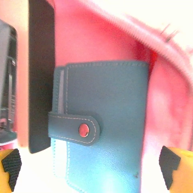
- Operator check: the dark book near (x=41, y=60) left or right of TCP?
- left
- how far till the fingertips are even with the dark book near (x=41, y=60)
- 71 mm
